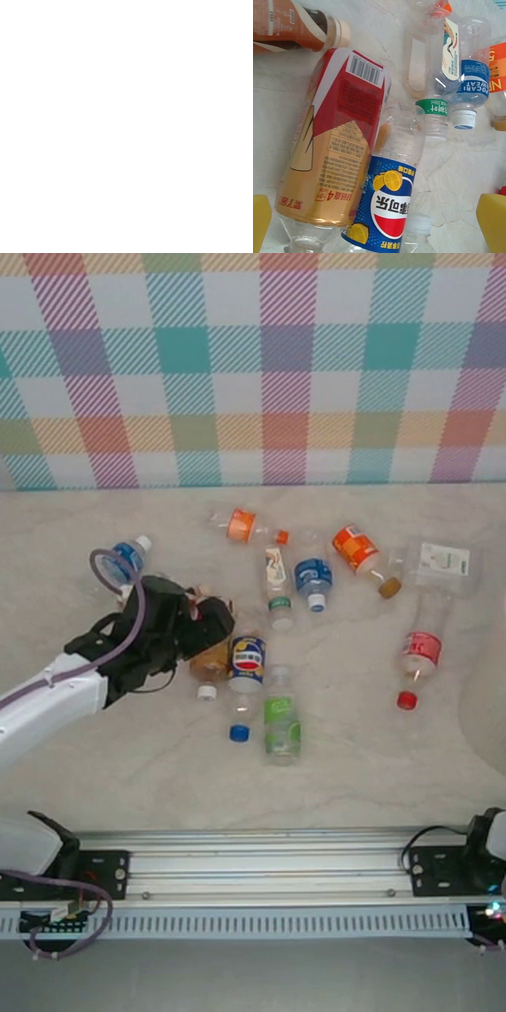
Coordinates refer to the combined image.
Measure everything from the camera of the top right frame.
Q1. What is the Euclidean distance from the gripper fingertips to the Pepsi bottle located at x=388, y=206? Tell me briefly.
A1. My estimate: 9.0 centimetres.

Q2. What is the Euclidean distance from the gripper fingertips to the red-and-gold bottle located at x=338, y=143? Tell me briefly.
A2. My estimate: 6.9 centimetres.

